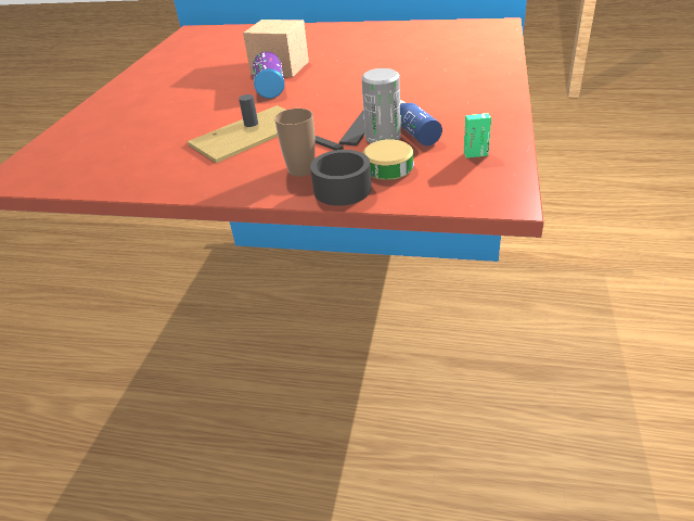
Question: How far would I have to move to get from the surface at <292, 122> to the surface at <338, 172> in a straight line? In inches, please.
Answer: 4.7

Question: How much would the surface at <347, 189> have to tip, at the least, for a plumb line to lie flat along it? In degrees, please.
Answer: 0

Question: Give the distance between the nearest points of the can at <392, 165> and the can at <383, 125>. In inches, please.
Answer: 1.5

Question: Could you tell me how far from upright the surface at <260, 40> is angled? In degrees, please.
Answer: 0

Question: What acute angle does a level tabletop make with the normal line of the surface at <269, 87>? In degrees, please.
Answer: 0

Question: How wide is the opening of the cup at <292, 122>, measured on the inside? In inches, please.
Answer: 2.4

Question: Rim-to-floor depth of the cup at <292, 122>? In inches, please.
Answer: 3.7

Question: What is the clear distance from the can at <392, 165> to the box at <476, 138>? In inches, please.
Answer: 3.6

